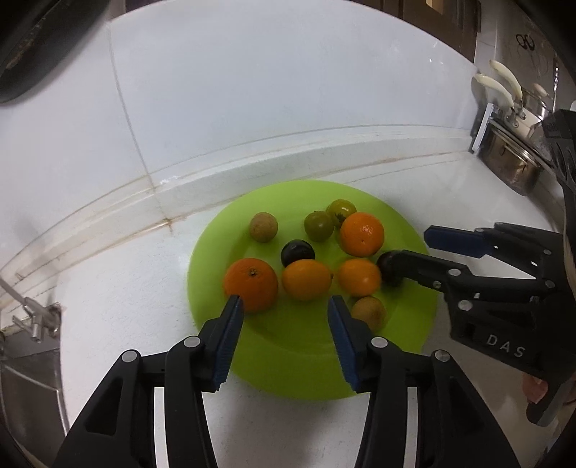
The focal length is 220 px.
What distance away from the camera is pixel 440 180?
299 millimetres

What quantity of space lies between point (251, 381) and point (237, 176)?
0.677 ft

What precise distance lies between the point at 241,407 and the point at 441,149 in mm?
542

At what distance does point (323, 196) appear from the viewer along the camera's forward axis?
23.7cm

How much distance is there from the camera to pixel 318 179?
28.4 centimetres

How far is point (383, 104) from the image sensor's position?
25.3 cm

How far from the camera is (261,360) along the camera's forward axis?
133 mm

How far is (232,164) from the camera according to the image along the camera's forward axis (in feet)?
0.76

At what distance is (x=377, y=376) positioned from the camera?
0.06 metres

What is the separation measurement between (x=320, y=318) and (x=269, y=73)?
0.23 m

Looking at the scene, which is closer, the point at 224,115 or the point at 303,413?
the point at 303,413

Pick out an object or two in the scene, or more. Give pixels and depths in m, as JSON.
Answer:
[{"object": "dark plum", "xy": [298, 253], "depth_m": 0.176}, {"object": "tiled wall", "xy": [288, 90], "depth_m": 0.198}, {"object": "tan round fruit", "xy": [264, 227], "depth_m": 0.196}, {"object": "lime-green plate", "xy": [294, 366], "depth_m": 0.131}]

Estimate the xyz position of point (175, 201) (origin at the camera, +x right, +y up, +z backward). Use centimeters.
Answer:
(-12.4, 4.8, -22.6)

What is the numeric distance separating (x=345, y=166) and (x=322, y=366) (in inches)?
10.24

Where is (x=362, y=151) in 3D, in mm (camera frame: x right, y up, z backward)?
(112, 134, -288)

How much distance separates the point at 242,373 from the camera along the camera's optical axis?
0.407ft

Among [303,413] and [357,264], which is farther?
[357,264]
